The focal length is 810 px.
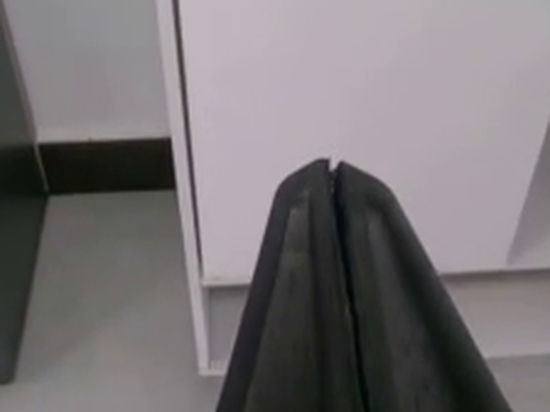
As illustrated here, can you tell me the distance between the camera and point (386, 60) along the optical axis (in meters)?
0.493

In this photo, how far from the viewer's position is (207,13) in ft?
1.536

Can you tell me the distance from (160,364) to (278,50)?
0.349 meters

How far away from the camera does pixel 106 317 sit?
0.757 metres

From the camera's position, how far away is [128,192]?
88.2 cm

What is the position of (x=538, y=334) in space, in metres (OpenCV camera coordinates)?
(0.233, 0.114, 0.707)

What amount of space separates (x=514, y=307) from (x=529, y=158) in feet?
0.699

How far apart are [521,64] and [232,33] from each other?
0.180 m

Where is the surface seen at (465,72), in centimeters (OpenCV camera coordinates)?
(11.8, -8.3, 50.2)

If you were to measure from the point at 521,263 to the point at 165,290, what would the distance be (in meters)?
0.339

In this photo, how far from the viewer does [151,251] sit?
0.821 m

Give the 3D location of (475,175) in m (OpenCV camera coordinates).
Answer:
(0.139, -0.021, 0.562)

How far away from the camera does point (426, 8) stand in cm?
47.1

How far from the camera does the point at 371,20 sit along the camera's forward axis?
1.554 ft

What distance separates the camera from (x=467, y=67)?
1.636 ft

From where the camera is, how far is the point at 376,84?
0.505 m

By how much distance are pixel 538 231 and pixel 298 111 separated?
0.251 m
